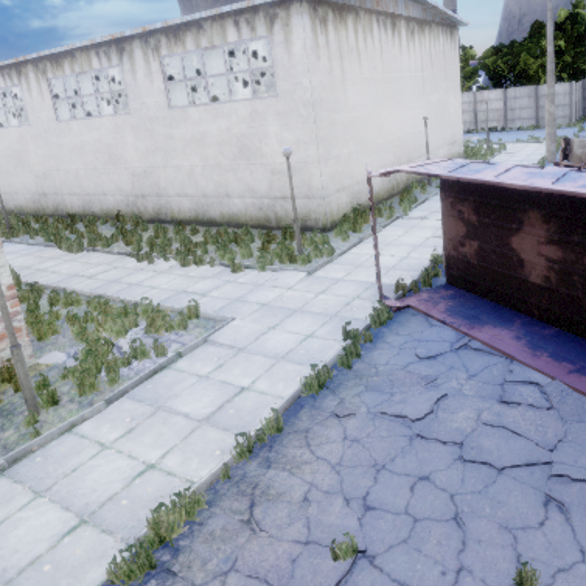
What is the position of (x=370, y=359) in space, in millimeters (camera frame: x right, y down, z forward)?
(1470, 1171, 9346)

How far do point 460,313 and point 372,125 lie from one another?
11875 mm

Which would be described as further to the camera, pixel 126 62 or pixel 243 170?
pixel 126 62

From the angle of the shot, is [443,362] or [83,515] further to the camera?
[443,362]

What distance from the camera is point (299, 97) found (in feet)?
53.2

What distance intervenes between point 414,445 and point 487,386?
180cm

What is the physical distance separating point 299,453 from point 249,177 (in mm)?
13380

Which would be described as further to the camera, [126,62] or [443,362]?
[126,62]

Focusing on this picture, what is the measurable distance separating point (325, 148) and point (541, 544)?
1399cm

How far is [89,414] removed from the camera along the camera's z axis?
29.9 feet

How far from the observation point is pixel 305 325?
11.1 metres

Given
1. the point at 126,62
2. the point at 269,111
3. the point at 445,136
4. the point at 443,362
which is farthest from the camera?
the point at 445,136

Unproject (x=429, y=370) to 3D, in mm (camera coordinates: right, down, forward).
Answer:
(2397, 1294, 8697)

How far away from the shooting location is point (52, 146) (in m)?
25.7

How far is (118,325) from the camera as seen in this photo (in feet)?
37.0

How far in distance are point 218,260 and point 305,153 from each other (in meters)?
4.74

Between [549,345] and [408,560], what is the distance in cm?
477

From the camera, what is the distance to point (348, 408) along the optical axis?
26.5 feet

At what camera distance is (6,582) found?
6385mm

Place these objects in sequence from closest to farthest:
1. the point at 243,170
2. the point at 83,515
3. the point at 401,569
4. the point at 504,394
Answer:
the point at 401,569 → the point at 83,515 → the point at 504,394 → the point at 243,170

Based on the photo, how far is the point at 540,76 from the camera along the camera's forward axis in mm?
42536

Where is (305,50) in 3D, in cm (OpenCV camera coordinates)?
(41, -800, 1540)

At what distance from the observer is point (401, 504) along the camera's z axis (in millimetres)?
6260
